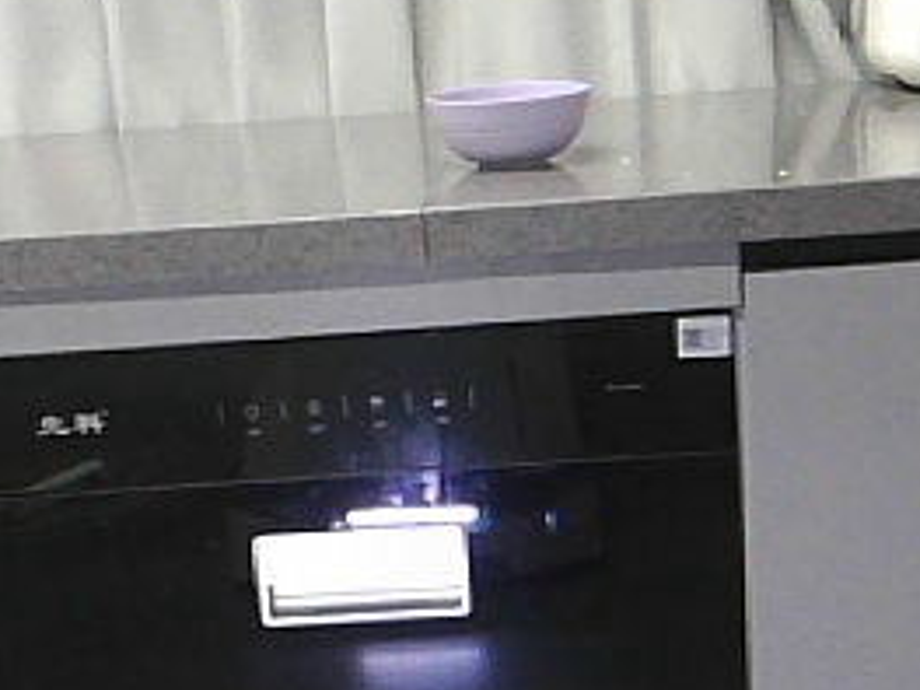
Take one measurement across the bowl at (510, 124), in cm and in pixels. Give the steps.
Physical size ≈ 11.3 cm
Edge pixels: (439, 124), (582, 124)
Size in the image = 582 - 439 = 143 px
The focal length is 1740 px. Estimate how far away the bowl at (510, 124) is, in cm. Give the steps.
Depth = focal length · physical size / size in the image = 1740 · 11.3 / 143 = 137.5 cm
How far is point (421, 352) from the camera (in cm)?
128.8
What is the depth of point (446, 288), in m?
1.270
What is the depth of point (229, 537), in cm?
133.7
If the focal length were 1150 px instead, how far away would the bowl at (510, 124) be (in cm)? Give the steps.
Depth = focal length · physical size / size in the image = 1150 · 11.3 / 143 = 90.9 cm
